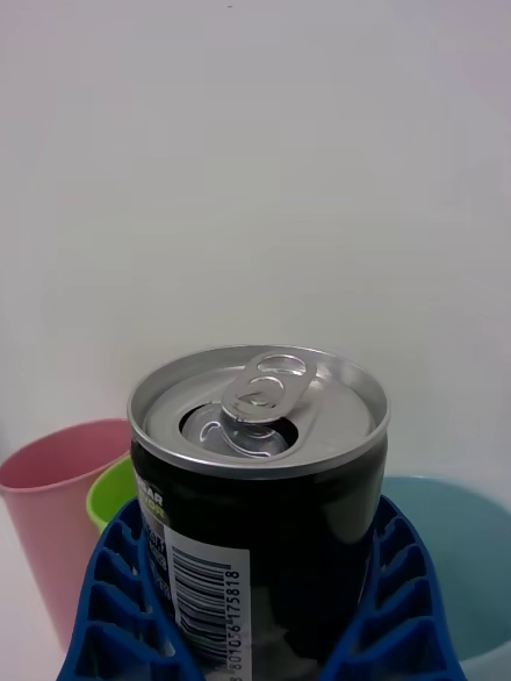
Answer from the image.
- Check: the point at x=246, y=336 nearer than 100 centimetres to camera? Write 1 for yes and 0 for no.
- 1
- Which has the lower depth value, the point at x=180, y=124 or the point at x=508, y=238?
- the point at x=508, y=238
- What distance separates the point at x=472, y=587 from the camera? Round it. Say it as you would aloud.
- thirty-two centimetres
